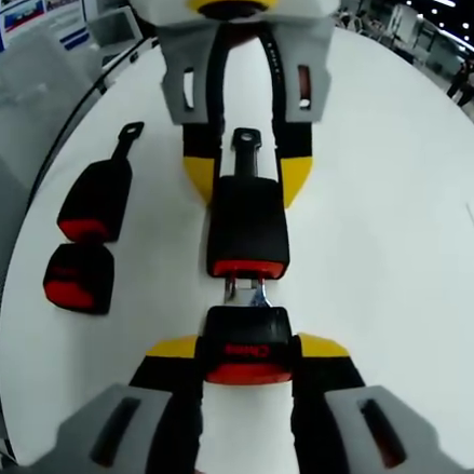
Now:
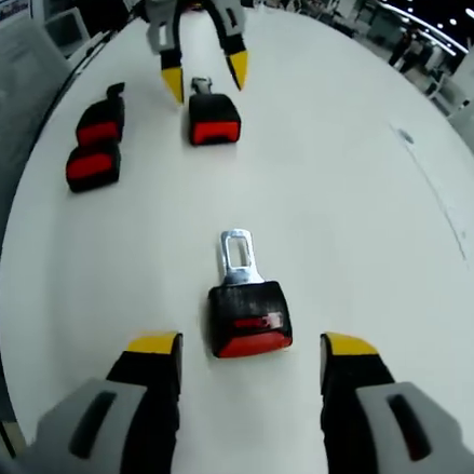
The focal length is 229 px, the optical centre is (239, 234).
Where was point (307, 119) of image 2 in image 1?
[384, 218]
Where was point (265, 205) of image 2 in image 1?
hidden
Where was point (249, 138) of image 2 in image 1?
[302, 261]
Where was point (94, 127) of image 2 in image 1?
[78, 223]
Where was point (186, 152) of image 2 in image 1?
[205, 280]
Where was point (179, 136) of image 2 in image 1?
[200, 245]
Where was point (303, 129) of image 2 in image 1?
[378, 239]
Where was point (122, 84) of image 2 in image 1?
[140, 126]
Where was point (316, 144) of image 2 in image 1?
[390, 268]
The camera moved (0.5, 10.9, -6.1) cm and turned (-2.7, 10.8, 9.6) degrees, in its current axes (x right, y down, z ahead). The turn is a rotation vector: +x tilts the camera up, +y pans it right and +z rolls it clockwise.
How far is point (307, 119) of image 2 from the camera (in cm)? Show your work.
Same point in image 1: (384, 218)
Lens distortion: too large to triangulate
Depth ≈ 26.6 cm
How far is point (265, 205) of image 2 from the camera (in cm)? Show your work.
Same point in image 1: hidden, so can't triangulate
Depth ≈ 19.4 cm
